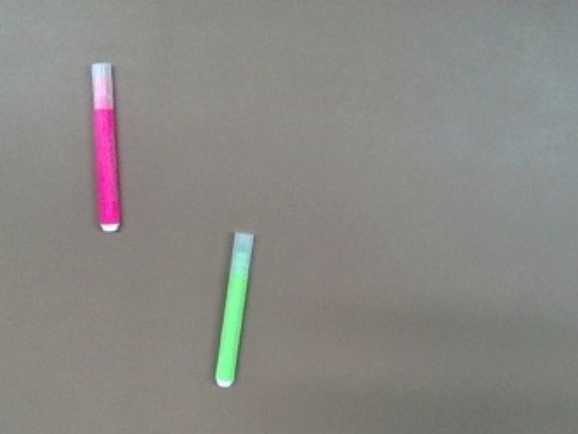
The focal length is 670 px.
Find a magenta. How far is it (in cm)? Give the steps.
Pixel: (103, 146)
Edge pixels: (102, 63), (109, 231)
Size in the image = sqrt((109 - 102)^2 + (231 - 63)^2) = 168 px
True size: about 13.4 cm
Distance from the camera = focal length * true size / size in the image = 670 * 13.4 / 168 = 53.4 cm
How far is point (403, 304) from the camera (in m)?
0.57
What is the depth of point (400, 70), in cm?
53.5
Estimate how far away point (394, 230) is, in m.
0.56
